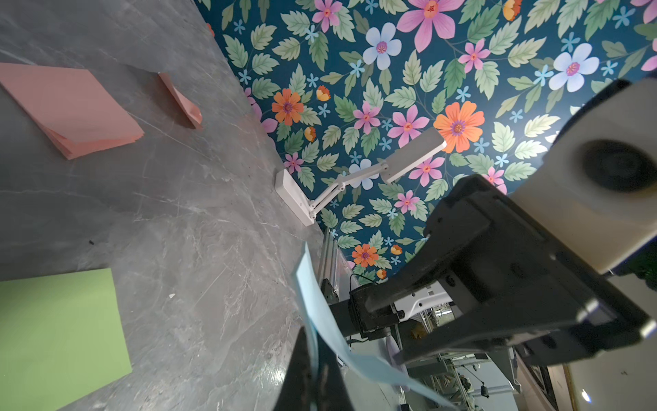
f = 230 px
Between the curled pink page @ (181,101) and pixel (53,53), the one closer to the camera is pixel (53,53).
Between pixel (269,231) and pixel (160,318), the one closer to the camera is pixel (160,318).
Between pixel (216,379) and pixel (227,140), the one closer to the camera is pixel (216,379).
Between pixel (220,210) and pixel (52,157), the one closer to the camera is pixel (52,157).
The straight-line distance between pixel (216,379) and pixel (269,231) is 23 cm.
